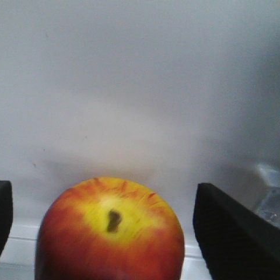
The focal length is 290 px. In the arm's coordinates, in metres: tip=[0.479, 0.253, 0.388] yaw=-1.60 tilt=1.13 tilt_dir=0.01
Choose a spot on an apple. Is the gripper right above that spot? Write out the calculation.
Apple: pixel (109, 233)
Spot straight below the gripper: (107, 217)
Gap right in the picture ≈ 0.000 m
Gap up in the picture ≈ -0.008 m
Picture right, in the arm's axes = (cos(yaw), sin(yaw)) = (cos(-1.60), sin(-1.60)) = (-0.029, -1.000)
Picture up, in the arm's axes = (-sin(yaw), cos(yaw)) = (1.000, -0.029)
Move = gap right × picture right + gap up × picture up = 0.000 × (-0.029, -1.000) + (-0.008) × (1.000, -0.029) = (-0.008, 0.000) m
Goal = tip + move = (0.479, 0.253) + (-0.008, 0.000) = (0.471, 0.253) m
Length of the move = √((-0.008)² + 0.000²) = 0.008 m
Lined up (within 0.02 m)? 0.008 < 0.02, so yes
